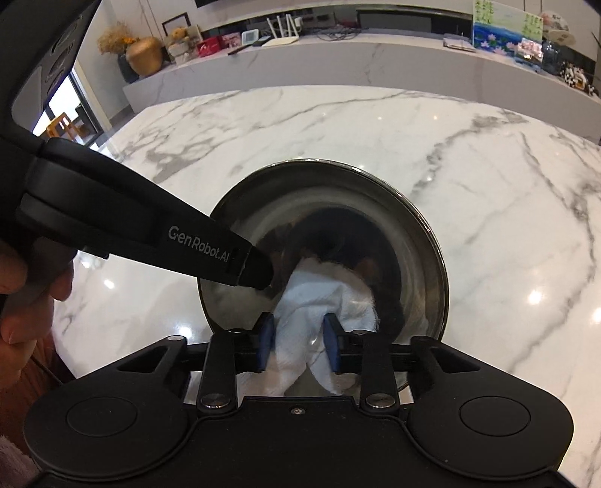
From the camera's point of view, is the spot at pixel (235, 434) more than 2 cm away? Reply YES or NO.
YES
Out of the spot at pixel (283, 53) and the spot at pixel (215, 341), which one is the farther away? Answer in a sentence.
Between the spot at pixel (283, 53) and the spot at pixel (215, 341), the one lying at greater depth is the spot at pixel (283, 53).
How much depth separates the spot at pixel (82, 313) from the spot at pixel (379, 112) (centimetres)? Answer in a sentence.
The camera's distance to the spot at pixel (379, 112) is greater than its distance to the spot at pixel (82, 313) by 11.5 cm.
